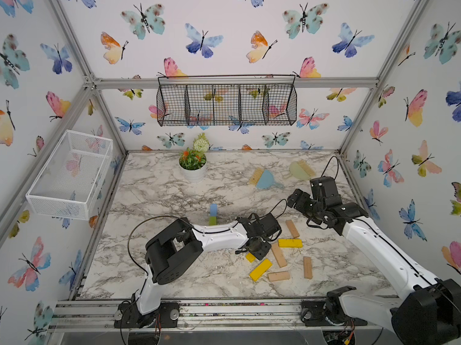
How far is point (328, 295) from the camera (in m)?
0.697
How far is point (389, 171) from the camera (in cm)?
93.3
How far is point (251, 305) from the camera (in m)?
0.782
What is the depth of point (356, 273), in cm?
84.0
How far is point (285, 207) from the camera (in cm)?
79.8
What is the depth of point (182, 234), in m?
0.537
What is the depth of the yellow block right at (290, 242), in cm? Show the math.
True size ≈ 9.5 cm
Edge pixels: (278, 242), (303, 242)
Apparent size = 303 − 278 = 25 px
Focal length ≈ 230 px
Depth = focal length × true size / apparent size = 230 × 9.5 / 25 = 87.4 cm
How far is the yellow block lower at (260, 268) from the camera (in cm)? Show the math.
True size ≈ 9.1 cm
Edge pixels: (252, 277), (269, 260)
Apparent size = √((269 − 252)² + (277 − 260)²) = 24 px
Depth = focal length × true size / apparent size = 230 × 9.1 / 24 = 87.2 cm
